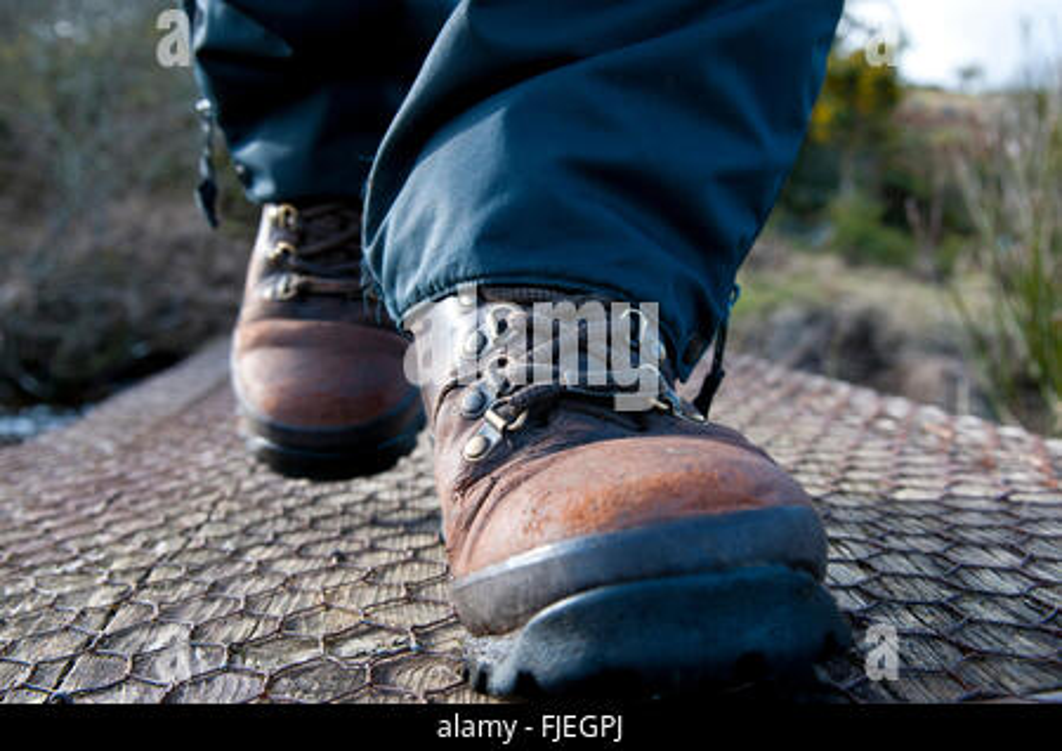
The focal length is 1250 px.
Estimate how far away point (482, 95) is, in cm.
50.2
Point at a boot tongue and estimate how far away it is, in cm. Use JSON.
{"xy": [534, 296], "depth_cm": 47.4}
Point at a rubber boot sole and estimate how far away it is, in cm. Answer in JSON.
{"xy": [666, 636], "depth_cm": 37.6}
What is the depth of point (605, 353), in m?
0.46
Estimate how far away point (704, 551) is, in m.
0.38
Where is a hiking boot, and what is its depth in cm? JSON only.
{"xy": [610, 516], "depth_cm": 39.6}
